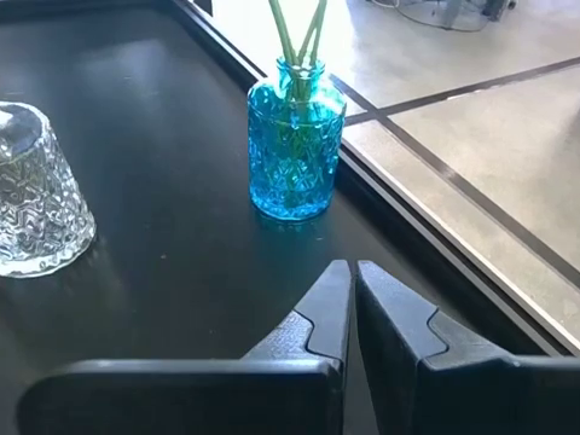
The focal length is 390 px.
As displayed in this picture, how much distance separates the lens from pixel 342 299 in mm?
80

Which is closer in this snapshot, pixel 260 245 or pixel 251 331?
pixel 251 331

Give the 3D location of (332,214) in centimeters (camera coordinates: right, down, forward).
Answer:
(3.3, -0.2, 29.5)

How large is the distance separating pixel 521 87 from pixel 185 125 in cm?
245.5

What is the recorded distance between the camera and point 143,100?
39.0 cm

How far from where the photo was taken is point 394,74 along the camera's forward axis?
2222 mm

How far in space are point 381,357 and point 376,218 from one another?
217mm

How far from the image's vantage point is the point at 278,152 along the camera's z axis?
0.25 metres

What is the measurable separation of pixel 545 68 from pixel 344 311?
10.008 feet

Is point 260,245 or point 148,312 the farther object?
point 260,245

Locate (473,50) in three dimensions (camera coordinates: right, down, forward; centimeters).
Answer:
(123.1, -112.5, 252.3)

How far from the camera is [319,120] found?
0.784ft

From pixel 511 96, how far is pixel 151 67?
7.465 ft

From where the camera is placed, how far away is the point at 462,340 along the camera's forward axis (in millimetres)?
62

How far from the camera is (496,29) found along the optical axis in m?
2.80

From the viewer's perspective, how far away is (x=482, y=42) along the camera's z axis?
2.63 meters

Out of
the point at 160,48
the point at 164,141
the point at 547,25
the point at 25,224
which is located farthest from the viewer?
the point at 547,25
